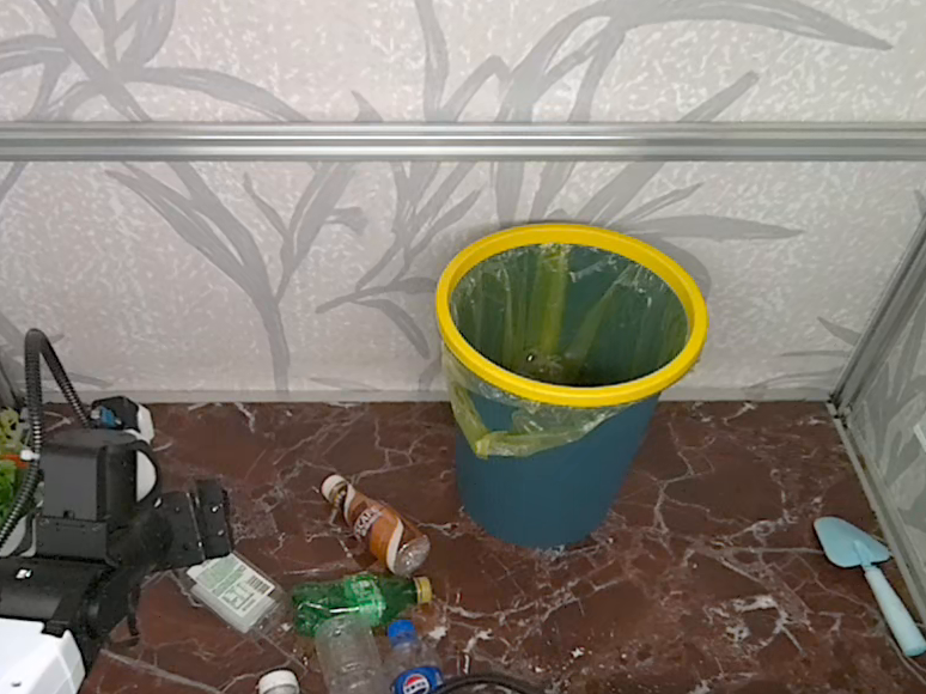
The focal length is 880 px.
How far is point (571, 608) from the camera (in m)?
1.027
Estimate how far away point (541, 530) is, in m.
1.099
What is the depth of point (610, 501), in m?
1.121
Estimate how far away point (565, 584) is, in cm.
105.0
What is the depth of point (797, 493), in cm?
114.3
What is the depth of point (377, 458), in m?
1.175
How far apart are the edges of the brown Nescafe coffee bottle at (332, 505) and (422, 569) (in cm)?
13.8
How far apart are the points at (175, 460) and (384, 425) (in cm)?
28.7
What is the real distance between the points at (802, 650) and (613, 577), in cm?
22.1
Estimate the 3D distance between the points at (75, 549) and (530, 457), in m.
0.470
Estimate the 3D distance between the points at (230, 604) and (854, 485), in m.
0.820
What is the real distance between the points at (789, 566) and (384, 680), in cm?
52.3
